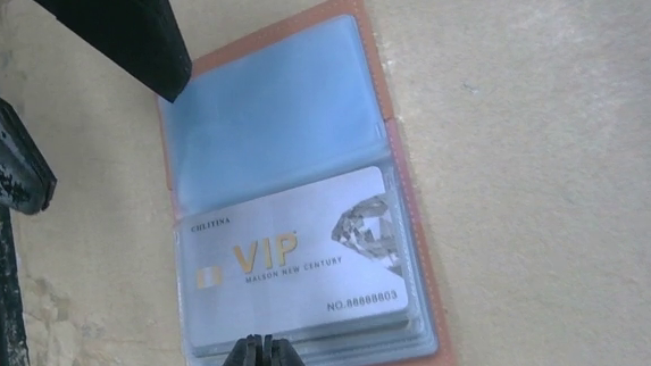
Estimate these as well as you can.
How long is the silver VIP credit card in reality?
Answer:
about 8.8 cm
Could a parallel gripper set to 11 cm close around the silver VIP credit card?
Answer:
yes
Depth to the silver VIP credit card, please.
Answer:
about 18.6 cm
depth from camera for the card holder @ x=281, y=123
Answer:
about 19.9 cm
